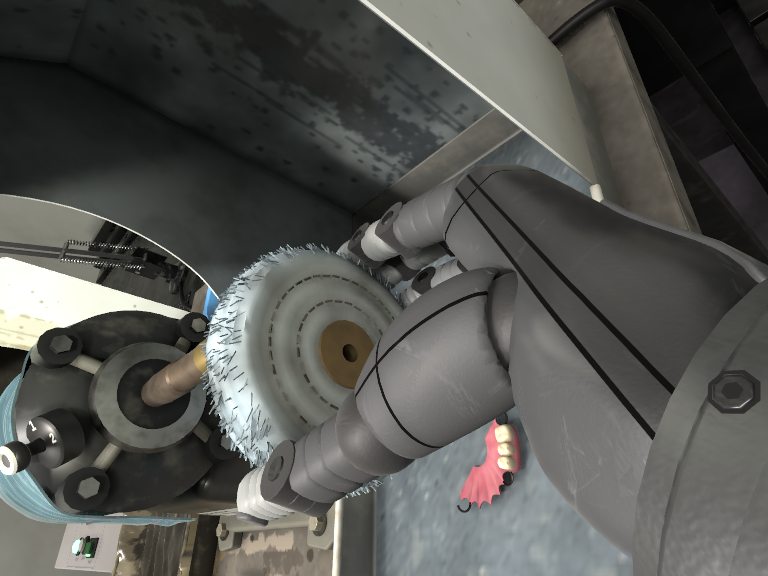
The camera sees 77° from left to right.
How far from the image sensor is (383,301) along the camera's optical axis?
17.1 centimetres

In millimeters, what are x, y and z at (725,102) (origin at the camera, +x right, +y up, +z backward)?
(345, 187, -486)

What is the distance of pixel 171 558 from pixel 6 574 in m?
2.185

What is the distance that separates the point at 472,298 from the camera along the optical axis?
7.8cm

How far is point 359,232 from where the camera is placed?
0.169m

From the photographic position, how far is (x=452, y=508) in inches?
10.23

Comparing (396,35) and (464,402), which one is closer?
(464,402)

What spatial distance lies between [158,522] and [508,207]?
326 mm

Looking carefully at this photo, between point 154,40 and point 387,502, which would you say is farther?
point 387,502

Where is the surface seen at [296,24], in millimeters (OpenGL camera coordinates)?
(-47, 140, -256)

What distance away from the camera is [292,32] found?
0.854 feet

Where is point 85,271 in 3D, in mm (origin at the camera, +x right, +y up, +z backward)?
(-1303, 72, -2102)

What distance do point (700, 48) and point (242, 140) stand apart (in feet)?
1.338

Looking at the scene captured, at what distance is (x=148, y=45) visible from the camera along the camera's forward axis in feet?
0.877

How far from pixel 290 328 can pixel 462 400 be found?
72 mm

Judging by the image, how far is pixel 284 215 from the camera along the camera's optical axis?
13.65 inches

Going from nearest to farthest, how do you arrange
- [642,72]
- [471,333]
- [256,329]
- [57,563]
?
1. [471,333]
2. [256,329]
3. [642,72]
4. [57,563]

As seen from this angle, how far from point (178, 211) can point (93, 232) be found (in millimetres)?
1855

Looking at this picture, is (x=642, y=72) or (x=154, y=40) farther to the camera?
(x=642, y=72)

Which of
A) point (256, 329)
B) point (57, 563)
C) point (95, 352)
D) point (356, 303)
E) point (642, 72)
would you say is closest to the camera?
point (256, 329)

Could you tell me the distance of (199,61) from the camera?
276 millimetres

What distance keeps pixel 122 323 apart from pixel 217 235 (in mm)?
78

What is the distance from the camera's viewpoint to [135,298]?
1.575 ft
